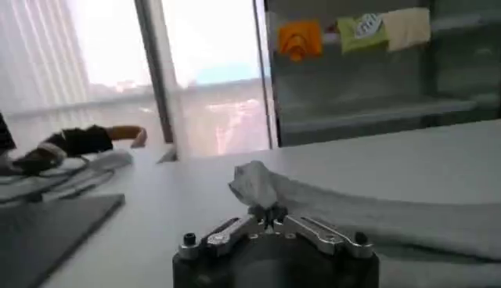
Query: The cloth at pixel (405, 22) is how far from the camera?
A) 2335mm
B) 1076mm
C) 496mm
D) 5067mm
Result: B
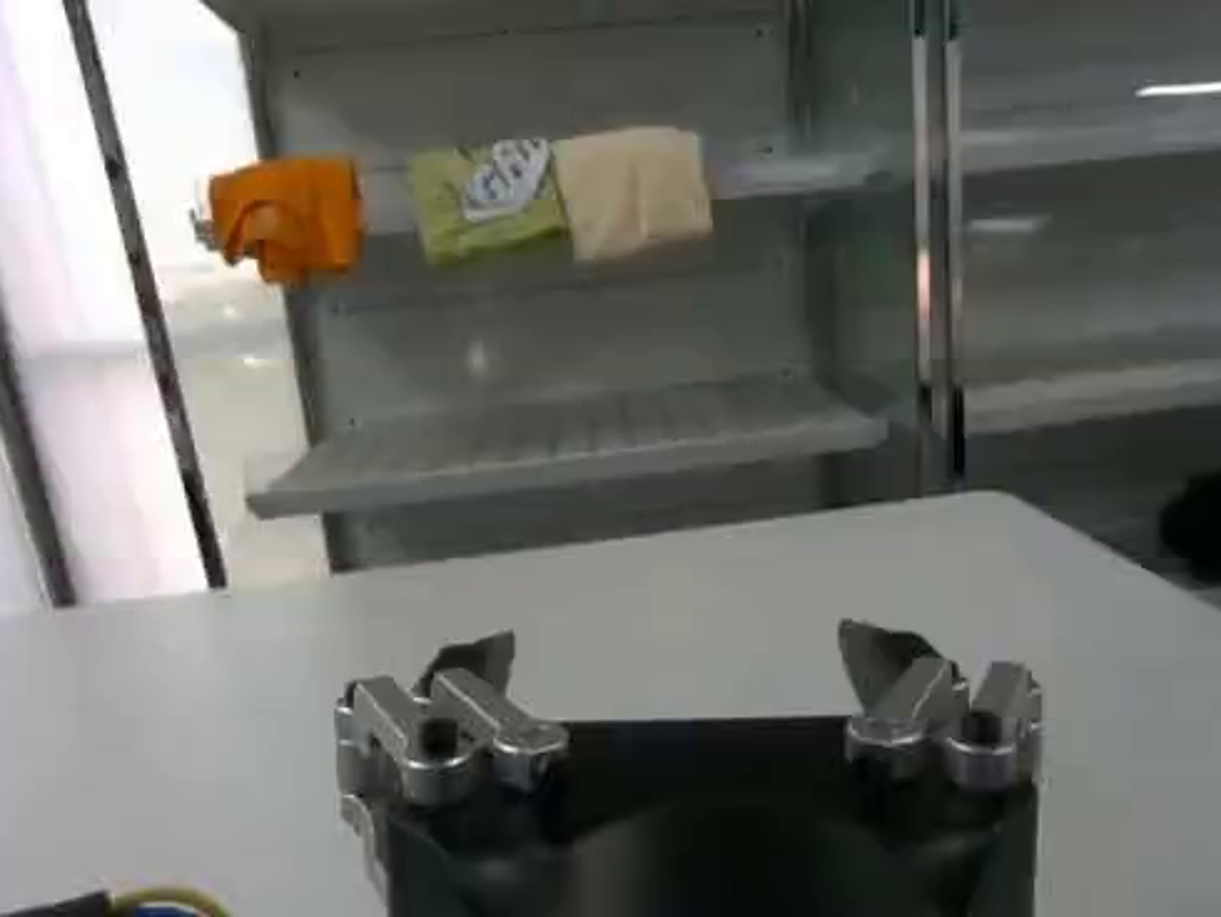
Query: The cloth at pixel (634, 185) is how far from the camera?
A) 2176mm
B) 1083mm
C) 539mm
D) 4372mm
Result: B
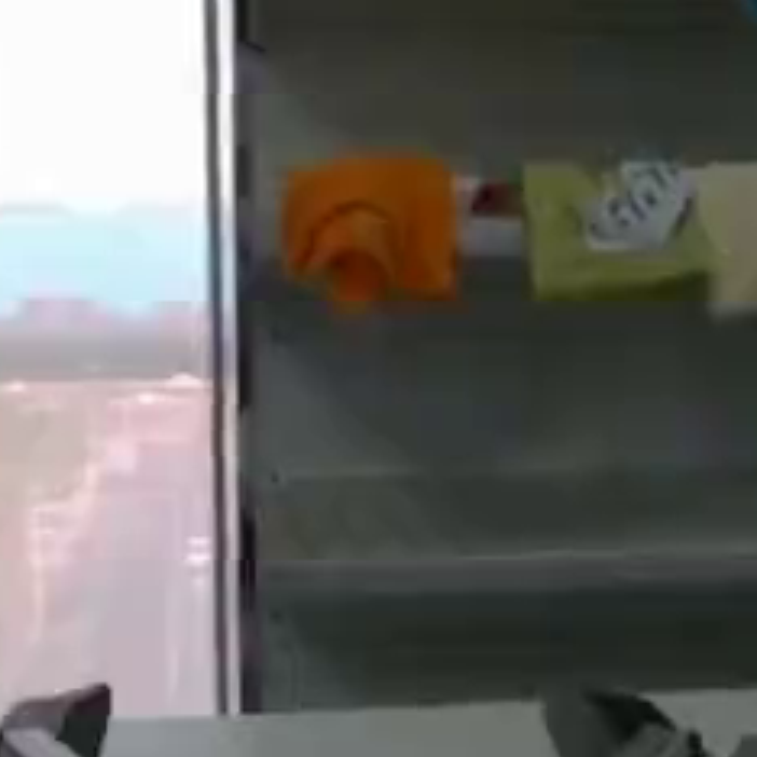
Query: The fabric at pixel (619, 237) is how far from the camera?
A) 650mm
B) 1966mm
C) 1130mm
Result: C
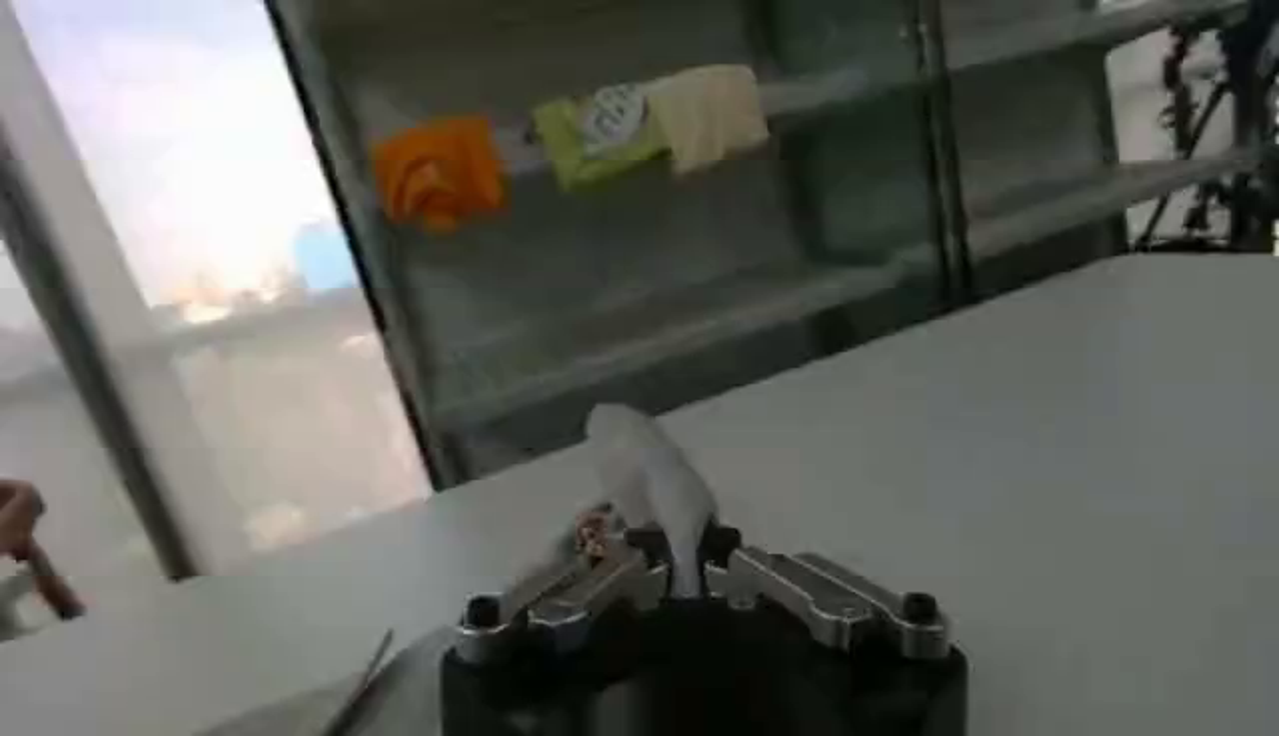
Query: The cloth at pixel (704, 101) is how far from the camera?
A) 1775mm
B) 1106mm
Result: B
